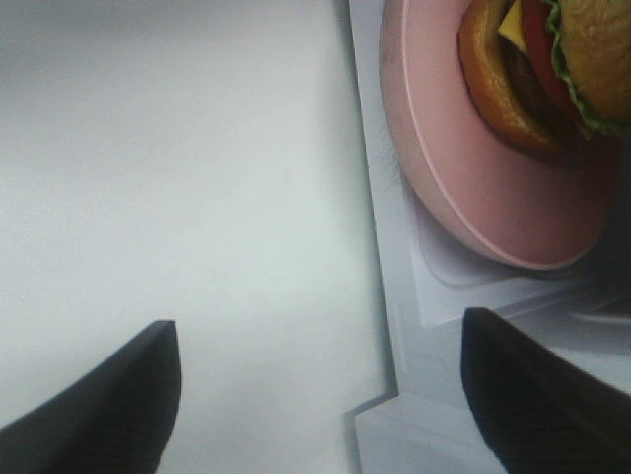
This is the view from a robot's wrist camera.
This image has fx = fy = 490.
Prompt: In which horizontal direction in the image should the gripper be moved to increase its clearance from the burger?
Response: Left

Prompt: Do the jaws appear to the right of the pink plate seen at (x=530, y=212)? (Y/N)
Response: N

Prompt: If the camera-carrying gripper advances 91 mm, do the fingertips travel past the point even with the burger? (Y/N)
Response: N

